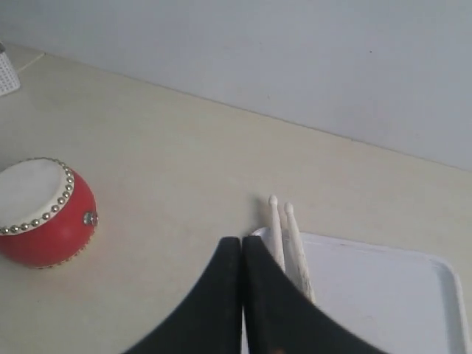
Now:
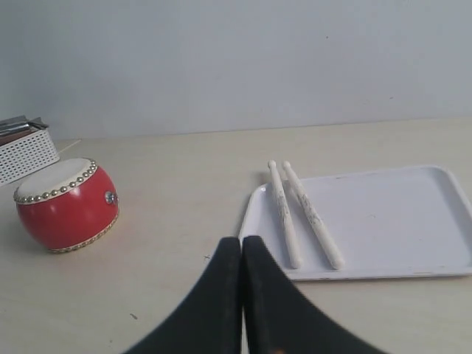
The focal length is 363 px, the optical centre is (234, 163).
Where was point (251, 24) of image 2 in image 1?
[279, 14]
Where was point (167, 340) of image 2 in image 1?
on the gripper
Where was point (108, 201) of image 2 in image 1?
[87, 222]
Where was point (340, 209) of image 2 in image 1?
[337, 294]
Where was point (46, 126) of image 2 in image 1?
[4, 49]
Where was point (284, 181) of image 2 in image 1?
[283, 230]
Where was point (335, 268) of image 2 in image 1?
out of view
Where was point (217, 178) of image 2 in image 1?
[210, 194]
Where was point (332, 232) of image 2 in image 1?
hidden
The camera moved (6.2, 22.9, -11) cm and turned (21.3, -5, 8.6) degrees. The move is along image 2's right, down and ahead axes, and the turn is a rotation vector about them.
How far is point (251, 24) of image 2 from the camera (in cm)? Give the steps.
Match in image 1: (279, 14)
Lens distortion: small
With the camera's turn undone = (279, 14) rotated by (-21.3, 5, -8.6) degrees = (295, 148)
Parallax in y = 148 - 24 = 124 px
Pixels from centre = 148 - 163 = -15 px
Depth = (focal length · move down - pixels from centre · move ahead) / parallax = (363 · 22.9 - (-15) · (-11)) / 124 = (8312.7 - 165) / 124 = 8147.7 / 124 = 65.7 cm
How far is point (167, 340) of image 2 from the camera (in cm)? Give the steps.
Match in image 1: it moves with the camera, so can't triangulate
Depth by eye ≈ 6.5 cm
